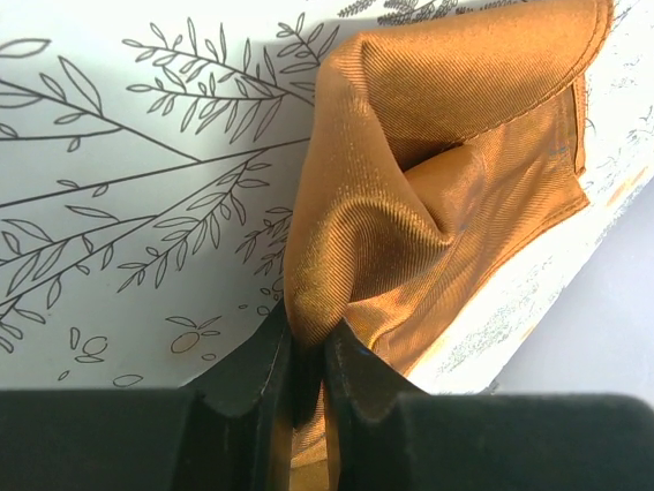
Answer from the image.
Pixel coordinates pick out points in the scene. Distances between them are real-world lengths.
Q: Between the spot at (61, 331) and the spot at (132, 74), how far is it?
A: about 57 millimeters
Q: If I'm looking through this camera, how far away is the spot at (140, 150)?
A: about 82 millimeters
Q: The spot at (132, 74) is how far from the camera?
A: about 73 millimeters
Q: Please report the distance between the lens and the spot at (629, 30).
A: about 201 millimeters
